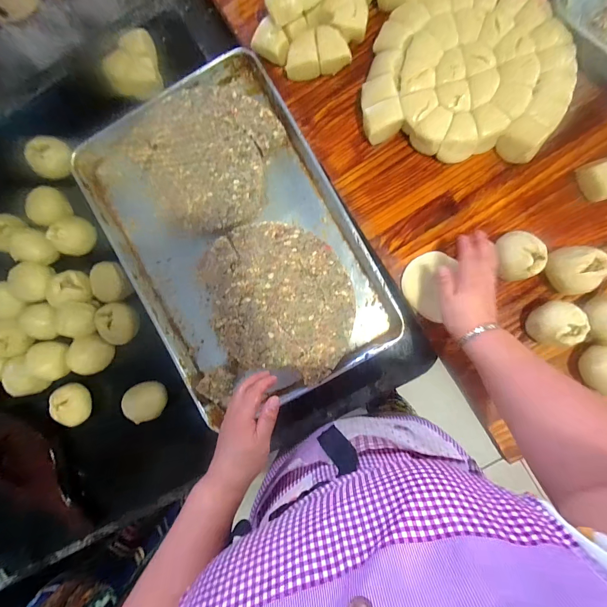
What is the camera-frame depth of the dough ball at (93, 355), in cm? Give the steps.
Opposite edges: (65, 355), (115, 355)
Actual span across the line of sight ≈ 9.7 cm
Apparent span = 115 − 65 = 50 px
Focal length ≈ 310 px
Distance from the camera = focal length × actual span ÷ apparent span = 310 × 9.7 ÷ 50 = 60.1 cm
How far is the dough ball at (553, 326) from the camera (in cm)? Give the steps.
Opposite edges: (524, 324), (589, 324)
Actual span across the line of sight ≈ 10.5 cm
Apparent span = 589 − 524 = 65 px
Distance from the camera = focal length × actual span ÷ apparent span = 310 × 10.5 ÷ 65 = 50.1 cm
